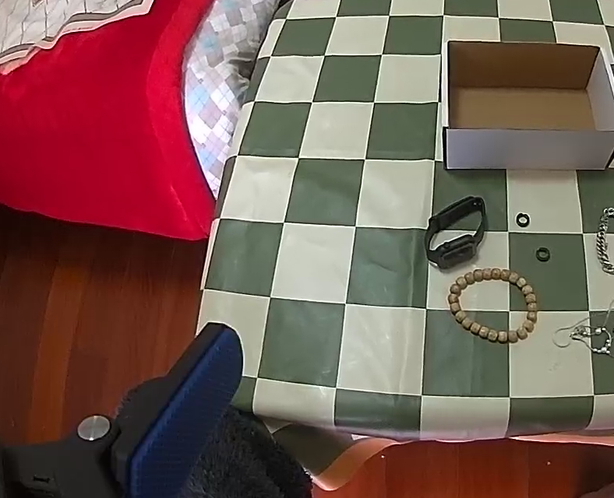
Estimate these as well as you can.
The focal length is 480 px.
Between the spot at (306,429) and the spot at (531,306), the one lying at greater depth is the spot at (306,429).
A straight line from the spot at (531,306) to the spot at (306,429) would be 10 inches long.
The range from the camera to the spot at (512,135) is 16 inches.
